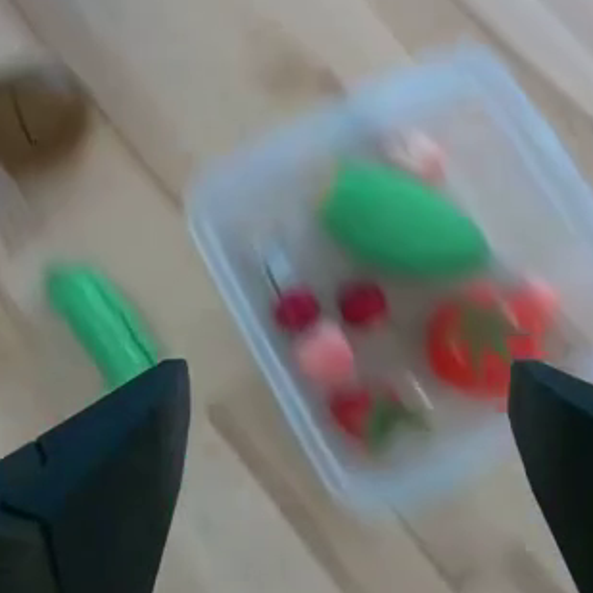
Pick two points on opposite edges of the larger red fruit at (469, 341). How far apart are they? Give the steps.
Real size ≈ 5.7 cm
Endpoints: (426, 341), (542, 341)
Size in the image = 542 - 426 = 116 px
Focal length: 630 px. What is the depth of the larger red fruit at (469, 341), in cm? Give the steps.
Distance = focal length · real size / size in the image = 630 · 5.7 / 116 = 31.0 cm
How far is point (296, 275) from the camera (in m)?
0.341
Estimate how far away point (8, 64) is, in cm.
36.6
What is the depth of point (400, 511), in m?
0.317
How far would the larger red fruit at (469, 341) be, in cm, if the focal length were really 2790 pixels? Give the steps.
Distance = focal length · real size / size in the image = 2790 · 5.7 / 116 = 137.1 cm
